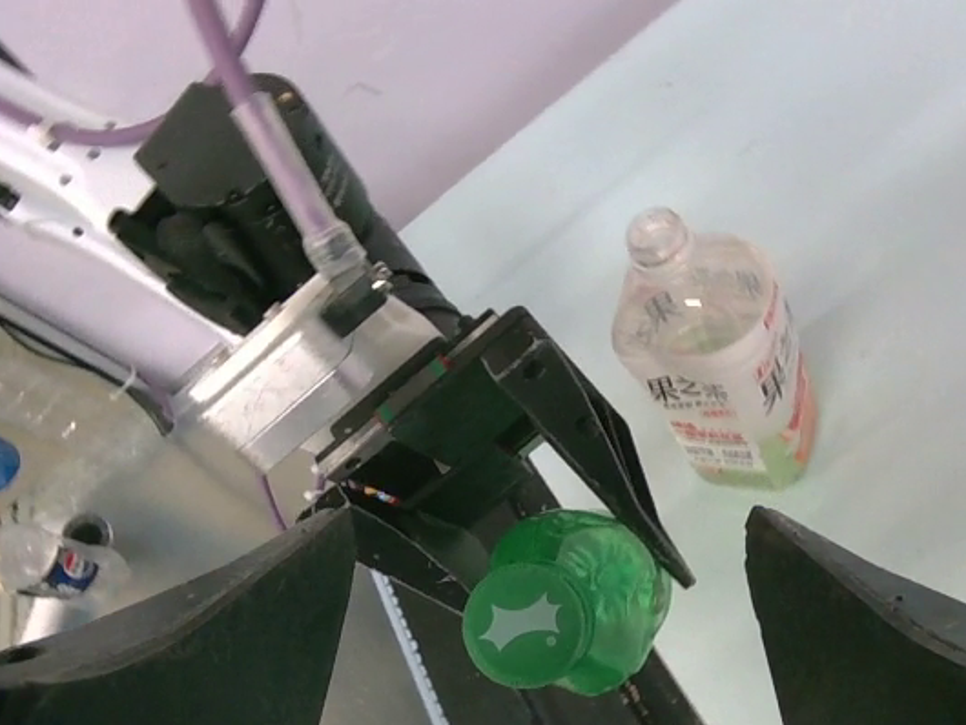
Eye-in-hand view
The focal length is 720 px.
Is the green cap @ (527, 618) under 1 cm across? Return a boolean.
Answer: False
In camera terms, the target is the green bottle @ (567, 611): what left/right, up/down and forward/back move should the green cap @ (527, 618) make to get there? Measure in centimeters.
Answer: 0.9 cm to the right, then 0.1 cm up, then 0.1 cm forward
